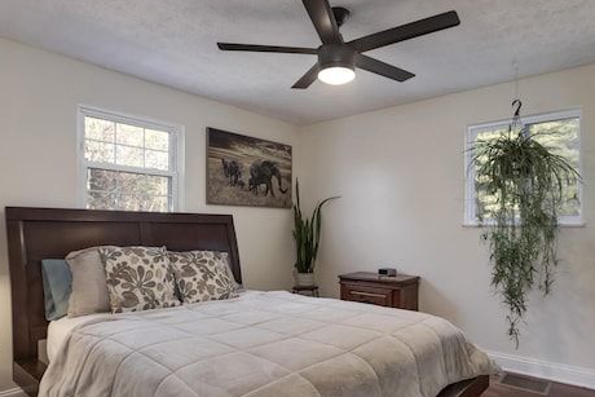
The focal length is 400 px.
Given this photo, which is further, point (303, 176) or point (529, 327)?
point (303, 176)

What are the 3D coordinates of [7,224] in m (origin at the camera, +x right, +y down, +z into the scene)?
(-1.91, 0.18, 2.72)

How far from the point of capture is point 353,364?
5.32 feet

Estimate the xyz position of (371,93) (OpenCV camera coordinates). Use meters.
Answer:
(0.70, -0.98, 3.83)

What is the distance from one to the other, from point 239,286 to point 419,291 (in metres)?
1.76

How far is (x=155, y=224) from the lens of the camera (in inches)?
134

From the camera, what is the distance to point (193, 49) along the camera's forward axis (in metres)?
2.98

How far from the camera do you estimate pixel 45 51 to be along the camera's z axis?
119 inches

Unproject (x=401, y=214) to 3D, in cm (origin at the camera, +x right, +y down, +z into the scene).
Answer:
(107, 17, 408)

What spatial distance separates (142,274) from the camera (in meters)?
2.70

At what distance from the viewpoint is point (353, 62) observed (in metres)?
2.24

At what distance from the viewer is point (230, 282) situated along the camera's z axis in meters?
3.18

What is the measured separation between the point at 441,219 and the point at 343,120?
5.34 ft

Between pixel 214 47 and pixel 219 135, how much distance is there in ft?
4.14

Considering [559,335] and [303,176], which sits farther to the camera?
[303,176]

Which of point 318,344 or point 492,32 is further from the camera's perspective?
point 492,32

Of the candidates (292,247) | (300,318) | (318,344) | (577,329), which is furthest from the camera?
(292,247)

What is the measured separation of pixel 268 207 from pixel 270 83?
4.90 feet

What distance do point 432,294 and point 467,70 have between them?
2.03m

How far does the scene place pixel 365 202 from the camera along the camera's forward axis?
440 centimetres

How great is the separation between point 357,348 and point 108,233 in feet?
7.28

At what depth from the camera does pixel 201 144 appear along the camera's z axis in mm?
3990

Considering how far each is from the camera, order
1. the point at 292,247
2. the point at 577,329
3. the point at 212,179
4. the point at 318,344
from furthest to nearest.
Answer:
the point at 292,247 → the point at 212,179 → the point at 577,329 → the point at 318,344
